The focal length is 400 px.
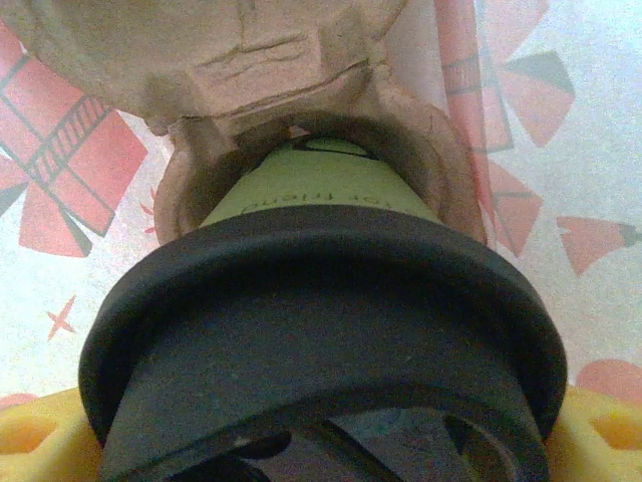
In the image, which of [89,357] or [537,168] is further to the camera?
[537,168]

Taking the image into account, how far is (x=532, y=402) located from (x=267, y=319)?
6.0 cm

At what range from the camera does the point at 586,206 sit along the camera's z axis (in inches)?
6.51

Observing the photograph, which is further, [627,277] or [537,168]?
[627,277]

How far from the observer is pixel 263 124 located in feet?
0.429

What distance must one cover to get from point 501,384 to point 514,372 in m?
0.011

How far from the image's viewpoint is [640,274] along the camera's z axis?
0.586ft

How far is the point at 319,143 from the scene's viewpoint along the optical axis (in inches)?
4.88

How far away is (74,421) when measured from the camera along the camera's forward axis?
76 mm

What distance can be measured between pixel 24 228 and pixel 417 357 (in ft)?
0.623

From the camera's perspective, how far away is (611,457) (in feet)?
0.220

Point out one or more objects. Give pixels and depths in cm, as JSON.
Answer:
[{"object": "takeout coffee", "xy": [331, 192], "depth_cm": 7.9}, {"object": "cardboard carrier", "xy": [252, 60], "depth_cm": 11.8}]

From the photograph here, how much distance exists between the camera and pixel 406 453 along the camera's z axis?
8.2 cm

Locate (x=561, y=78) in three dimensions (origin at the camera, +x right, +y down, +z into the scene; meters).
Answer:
(0.087, -0.060, 0.141)

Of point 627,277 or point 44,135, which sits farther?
point 627,277

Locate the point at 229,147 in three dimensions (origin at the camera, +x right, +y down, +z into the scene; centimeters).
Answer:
(-3.1, -3.3, 13.3)

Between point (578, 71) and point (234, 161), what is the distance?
127 millimetres

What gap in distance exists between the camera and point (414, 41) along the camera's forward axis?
13.8 cm
